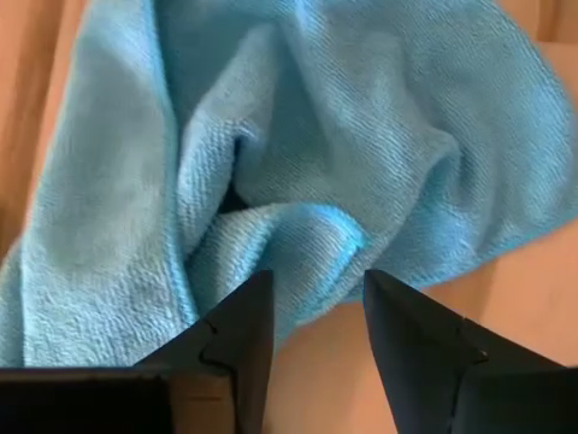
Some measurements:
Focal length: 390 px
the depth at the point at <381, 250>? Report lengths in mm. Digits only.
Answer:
148
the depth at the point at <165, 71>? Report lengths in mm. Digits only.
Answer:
167
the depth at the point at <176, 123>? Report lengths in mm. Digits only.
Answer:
156
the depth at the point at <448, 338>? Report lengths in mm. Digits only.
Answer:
67
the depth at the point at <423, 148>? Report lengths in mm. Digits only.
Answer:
152
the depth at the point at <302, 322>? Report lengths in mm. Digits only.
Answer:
147
